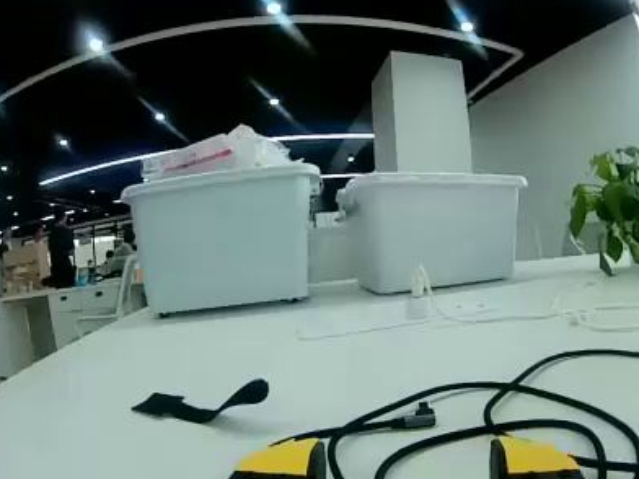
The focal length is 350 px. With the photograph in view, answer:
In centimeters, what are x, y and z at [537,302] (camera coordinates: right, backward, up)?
(32.8, -44.2, -9.3)

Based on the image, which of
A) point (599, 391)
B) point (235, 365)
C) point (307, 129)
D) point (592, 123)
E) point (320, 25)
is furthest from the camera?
point (307, 129)

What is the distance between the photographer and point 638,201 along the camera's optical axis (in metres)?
0.505

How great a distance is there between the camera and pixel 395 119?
281.3cm

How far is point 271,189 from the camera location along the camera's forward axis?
0.676 meters

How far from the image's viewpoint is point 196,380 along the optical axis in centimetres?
31.1

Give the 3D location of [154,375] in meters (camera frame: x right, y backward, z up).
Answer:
(-0.192, -0.329, -0.139)

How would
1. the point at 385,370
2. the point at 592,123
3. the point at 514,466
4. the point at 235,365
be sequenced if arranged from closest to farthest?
the point at 514,466 < the point at 385,370 < the point at 235,365 < the point at 592,123

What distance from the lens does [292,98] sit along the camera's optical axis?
4.289 m

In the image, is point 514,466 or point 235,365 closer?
point 514,466

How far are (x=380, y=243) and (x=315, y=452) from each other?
0.593m

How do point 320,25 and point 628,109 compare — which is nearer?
point 628,109

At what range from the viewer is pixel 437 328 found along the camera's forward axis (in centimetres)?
39.4

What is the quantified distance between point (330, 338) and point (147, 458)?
27.8 cm

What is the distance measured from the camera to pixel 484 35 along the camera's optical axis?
2.648 metres

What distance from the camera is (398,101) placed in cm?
282.1

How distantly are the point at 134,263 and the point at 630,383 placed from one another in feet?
8.501

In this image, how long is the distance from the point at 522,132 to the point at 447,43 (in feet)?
4.094

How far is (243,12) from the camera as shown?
2514 mm

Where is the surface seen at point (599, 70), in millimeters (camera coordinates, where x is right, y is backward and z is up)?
(2146, -1889, 1520)

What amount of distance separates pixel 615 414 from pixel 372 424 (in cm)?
15.5

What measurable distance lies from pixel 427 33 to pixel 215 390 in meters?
3.246

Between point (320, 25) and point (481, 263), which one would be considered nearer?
point (481, 263)
